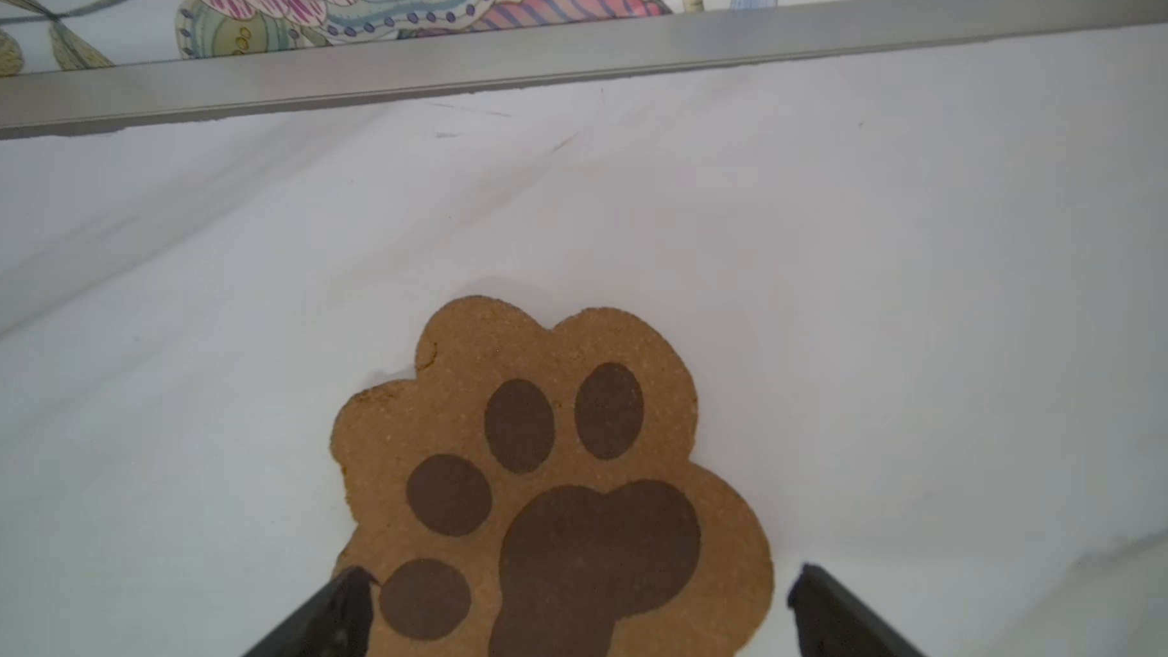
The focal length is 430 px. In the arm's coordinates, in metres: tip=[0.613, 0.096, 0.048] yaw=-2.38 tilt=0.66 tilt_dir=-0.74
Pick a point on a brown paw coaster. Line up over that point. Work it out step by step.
Brown paw coaster: pixel (570, 566)
Going straight down, the gripper lands at: (577, 561)
Offset right in the image ≈ -0.002 m
Offset up in the image ≈ -0.001 m
Image right, in the arm's axes = (cos(yaw), sin(yaw)) = (cos(-2.38), sin(-2.38)) = (-0.724, -0.690)
Image up, in the arm's axes = (-sin(yaw), cos(yaw)) = (0.690, -0.724)
Move = offset right * image right + offset up * image up = -0.002 * (-0.724, -0.690) + (-0.001) * (0.690, -0.724) = (0.001, 0.002) m
Goal = tip + move = (0.613, 0.096) + (0.001, 0.002) = (0.614, 0.098) m
Distance to move = sqrt(0.001^2 + 0.002^2) = 0.002 m
Lined up to begin with (within 0.02 m)? 0.002 < 0.02, so yes
